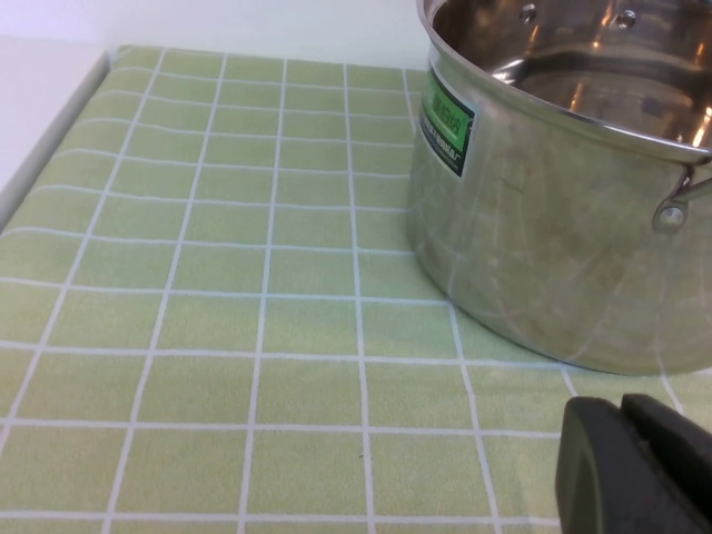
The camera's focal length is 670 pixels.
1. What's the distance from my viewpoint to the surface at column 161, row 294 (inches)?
about 14.6 in
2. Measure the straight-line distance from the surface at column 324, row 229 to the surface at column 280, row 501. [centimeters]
about 19.3 cm
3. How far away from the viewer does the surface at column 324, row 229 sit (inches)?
about 16.9 in
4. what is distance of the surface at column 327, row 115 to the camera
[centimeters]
about 54.9 cm
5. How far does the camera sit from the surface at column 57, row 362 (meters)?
about 0.327 m
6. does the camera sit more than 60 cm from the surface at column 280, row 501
nope
